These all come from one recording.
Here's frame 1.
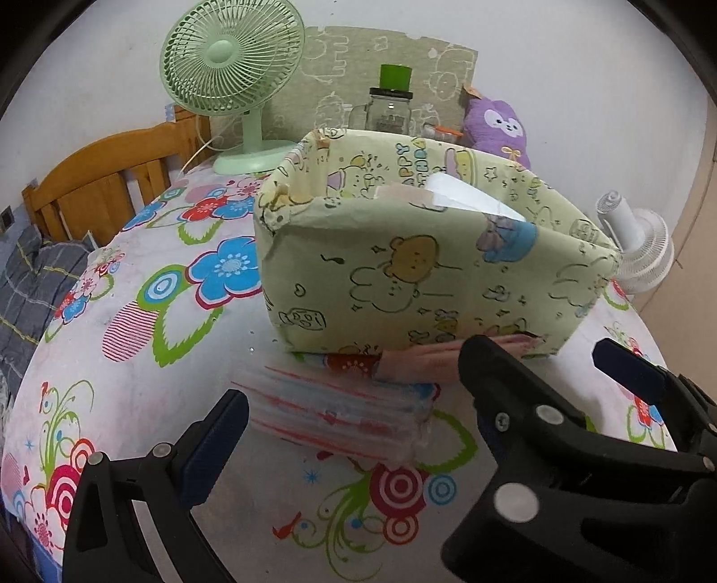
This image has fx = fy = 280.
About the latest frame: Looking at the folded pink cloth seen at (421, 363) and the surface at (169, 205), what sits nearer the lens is the folded pink cloth seen at (421, 363).
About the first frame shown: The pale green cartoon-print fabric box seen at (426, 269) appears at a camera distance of 10.7 cm.
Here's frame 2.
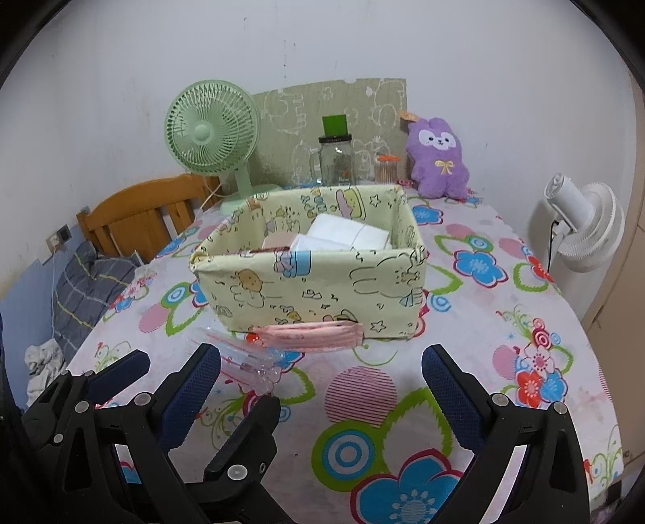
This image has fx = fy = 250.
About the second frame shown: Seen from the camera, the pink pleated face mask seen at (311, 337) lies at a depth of 20.0 cm.
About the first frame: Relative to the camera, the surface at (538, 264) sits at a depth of 10.5 cm.
